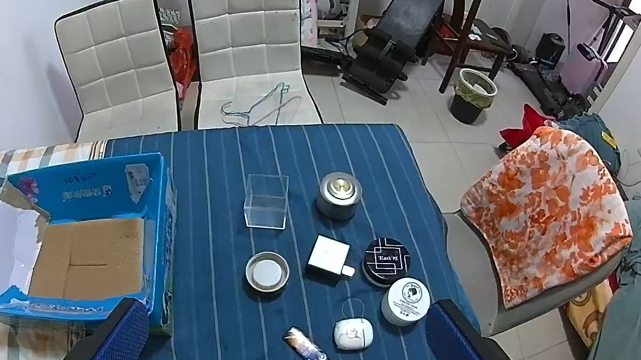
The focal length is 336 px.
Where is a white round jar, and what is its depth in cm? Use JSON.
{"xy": [406, 299], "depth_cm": 45.4}
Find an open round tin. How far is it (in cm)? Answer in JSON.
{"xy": [267, 271], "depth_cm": 49.2}
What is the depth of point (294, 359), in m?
0.44
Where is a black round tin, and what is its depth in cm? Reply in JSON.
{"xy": [386, 262], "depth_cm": 49.8}
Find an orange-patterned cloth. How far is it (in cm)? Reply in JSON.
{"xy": [554, 210], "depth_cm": 61.0}
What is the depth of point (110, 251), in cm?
51.6
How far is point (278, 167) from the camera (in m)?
0.62
